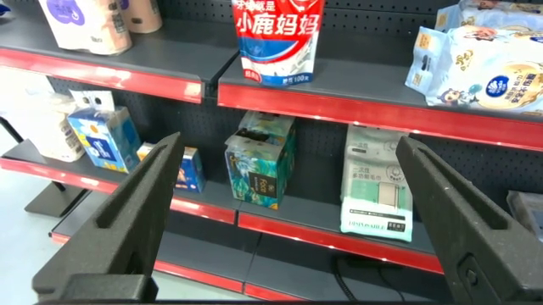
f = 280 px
The pouch seen at (278, 42) lies at roughly 45 centimeters from the camera.
In the comparison between pixel (200, 86) and pixel (415, 271), the closer to the camera is pixel (200, 86).
Along the camera's viewing axis, pixel (362, 100) is 46 centimeters out.
A string stretched from pixel (415, 271) to the pouch seen at (278, 42) would measure 96 centimeters.
